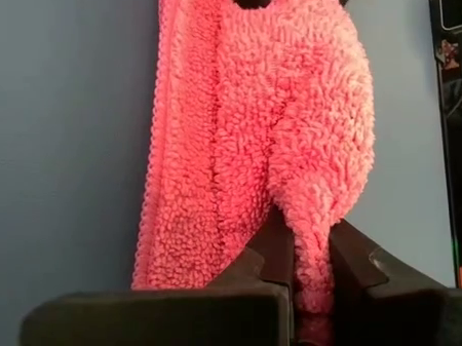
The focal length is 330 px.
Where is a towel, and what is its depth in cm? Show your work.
Location: (264, 118)
Opposite edges: (152, 132), (371, 150)
Size in pixels = sqrt((371 - 152)**2 + (150 - 132)**2) = 220 px
Actual size ~ 7.0 cm
Distance = focal length * actual size / size in pixels = 330 * 7.0 / 220 = 10.5 cm
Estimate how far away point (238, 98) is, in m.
0.112
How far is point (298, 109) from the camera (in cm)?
10.4
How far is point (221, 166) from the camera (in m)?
0.111
